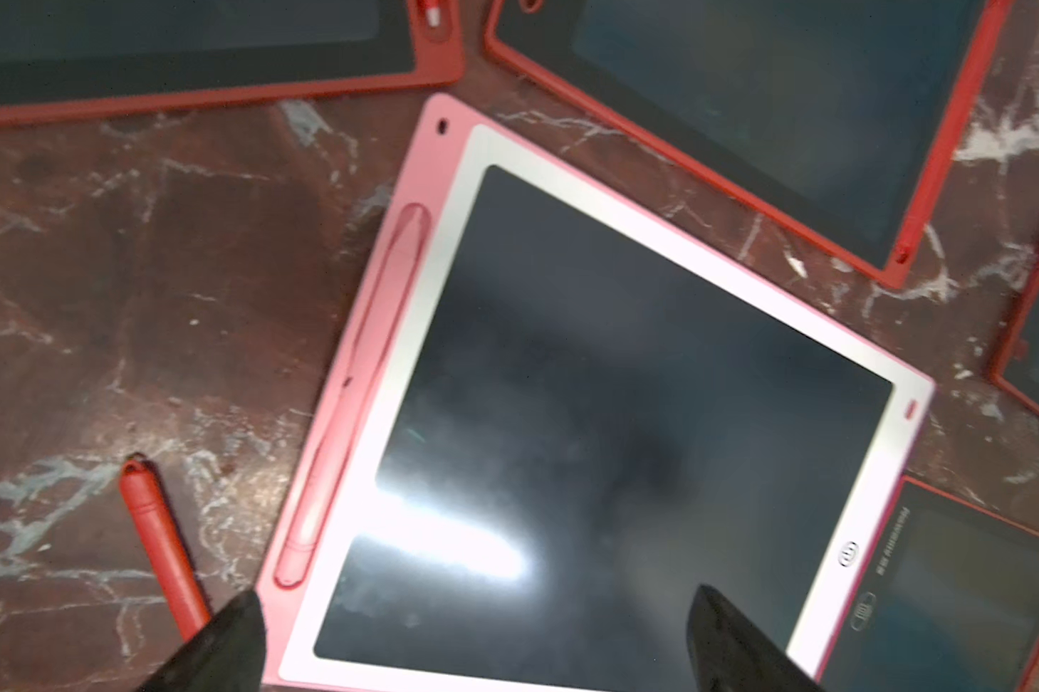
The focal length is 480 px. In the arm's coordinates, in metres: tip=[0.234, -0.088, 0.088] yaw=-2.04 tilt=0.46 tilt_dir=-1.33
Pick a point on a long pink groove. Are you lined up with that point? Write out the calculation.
Long pink groove: at (355, 399)
Where the gripper would land: (400, 459)
Offset right in the image ~ -0.014 m
Offset up in the image ~ 0.021 m
Image right, in the arm's axes = (cos(yaw), sin(yaw)) = (cos(-2.04), sin(-2.04)) = (-0.452, -0.892)
Image up, in the arm's axes = (-sin(yaw), cos(yaw)) = (0.892, -0.452)
Move = offset right * image right + offset up * image up = -0.014 * (-0.452, -0.892) + 0.021 * (0.892, -0.452) = (0.025, 0.003) m
Goal = tip + move = (0.234, -0.088) + (0.025, 0.003) = (0.259, -0.085) m
Distance to move = sqrt(0.025**2 + 0.003**2) = 0.025 m
Lined up (within 0.02 m)? 0.025 >= 0.02, so no
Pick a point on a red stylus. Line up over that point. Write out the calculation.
Red stylus: at (163, 547)
Where the gripper would land: (400, 459)
Offset right in the image ~ -0.071 m
Offset up in the image ~ -0.016 m
Image right, in the arm's axes = (cos(yaw), sin(yaw)) = (cos(-2.04), sin(-2.04)) = (-0.452, -0.892)
Image up, in the arm's axes = (-sin(yaw), cos(yaw)) = (0.892, -0.452)
Move = offset right * image right + offset up * image up = -0.071 * (-0.452, -0.892) + (-0.016) * (0.892, -0.452) = (0.018, 0.071) m
Goal = tip + move = (0.234, -0.088) + (0.018, 0.071) = (0.252, -0.017) m
Distance to move = sqrt(0.018**2 + 0.071**2) = 0.073 m
Lined up before the move (within 0.02 m)? 0.073 >= 0.02, so no
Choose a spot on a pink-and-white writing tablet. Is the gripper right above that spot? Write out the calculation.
Pink-and-white writing tablet: at (622, 385)
Where the gripper would land: (400, 459)
Offset right in the image ~ 0.086 m
Offset up in the image ~ 0.017 m
Image right, in the arm's axes = (cos(yaw), sin(yaw)) = (cos(-2.04), sin(-2.04)) = (-0.452, -0.892)
Image up, in the arm's axes = (-sin(yaw), cos(yaw)) = (0.892, -0.452)
Move = offset right * image right + offset up * image up = 0.086 * (-0.452, -0.892) + 0.017 * (0.892, -0.452) = (-0.024, -0.084) m
Goal = tip + move = (0.234, -0.088) + (-0.024, -0.084) = (0.210, -0.172) m
Distance to move = sqrt((-0.024)**2 + (-0.084)**2) = 0.087 m
Lined up (within 0.02 m)? 0.087 >= 0.02, so no
